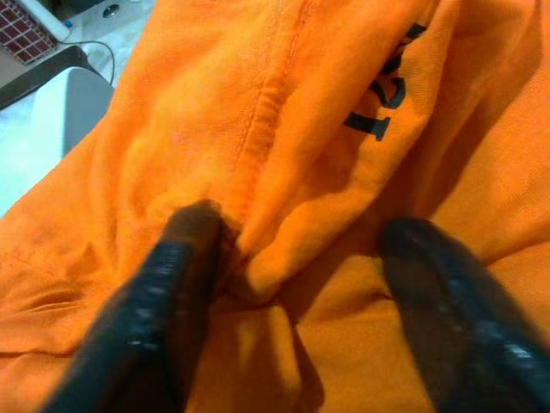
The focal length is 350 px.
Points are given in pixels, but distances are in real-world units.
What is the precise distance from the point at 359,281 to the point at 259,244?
0.029 m

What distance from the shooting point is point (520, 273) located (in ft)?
0.285

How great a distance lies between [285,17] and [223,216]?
5.5cm

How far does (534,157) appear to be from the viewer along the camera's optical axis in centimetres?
9.2

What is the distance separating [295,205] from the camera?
0.303 feet

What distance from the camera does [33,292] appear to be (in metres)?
0.111

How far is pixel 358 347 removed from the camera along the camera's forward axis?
92 mm

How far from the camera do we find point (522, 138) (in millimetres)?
94

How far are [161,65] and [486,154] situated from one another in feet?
0.347

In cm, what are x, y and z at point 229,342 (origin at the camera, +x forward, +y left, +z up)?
(8.9, 1.3, -3.5)

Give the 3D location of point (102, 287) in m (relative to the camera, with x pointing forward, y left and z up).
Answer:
(0.111, 0.056, -0.026)

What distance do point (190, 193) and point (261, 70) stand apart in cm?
4.1

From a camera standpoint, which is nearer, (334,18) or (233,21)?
(334,18)

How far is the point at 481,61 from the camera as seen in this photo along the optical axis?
3.67 inches

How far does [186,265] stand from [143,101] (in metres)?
0.074

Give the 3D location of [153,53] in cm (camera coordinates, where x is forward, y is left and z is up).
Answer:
(11.8, 4.3, 5.2)

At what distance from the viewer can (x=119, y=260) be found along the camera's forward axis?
10.9 cm

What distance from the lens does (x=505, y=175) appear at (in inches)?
3.70

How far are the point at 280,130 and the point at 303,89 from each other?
0.039 feet

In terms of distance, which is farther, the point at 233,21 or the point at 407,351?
the point at 233,21
